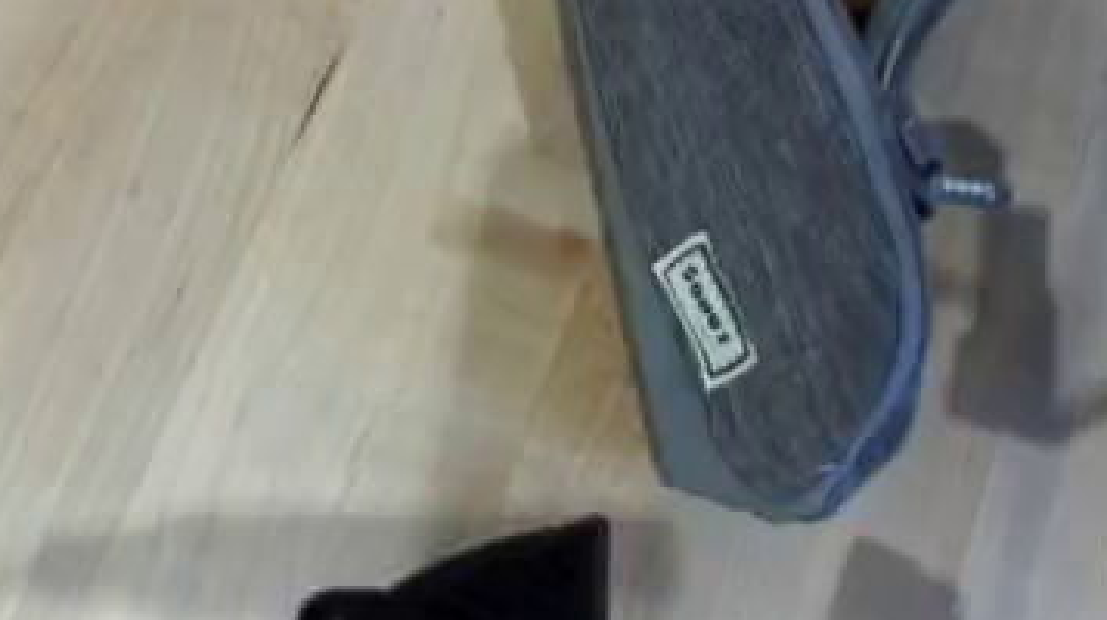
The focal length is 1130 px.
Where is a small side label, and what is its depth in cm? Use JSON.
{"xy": [689, 277], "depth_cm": 29.4}
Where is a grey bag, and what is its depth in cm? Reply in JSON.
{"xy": [764, 165], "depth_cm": 27.1}
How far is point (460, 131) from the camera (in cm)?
33.4
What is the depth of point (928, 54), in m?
0.368
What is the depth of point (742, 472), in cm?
29.9
